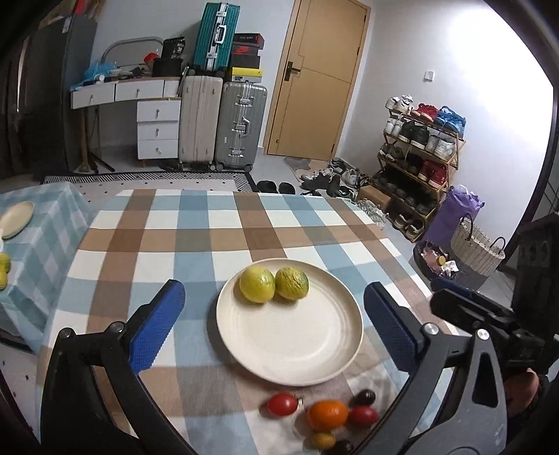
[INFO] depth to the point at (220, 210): 59 centimeters
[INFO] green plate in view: No
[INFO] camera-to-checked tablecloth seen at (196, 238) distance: 48 centimeters
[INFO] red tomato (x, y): (283, 404)
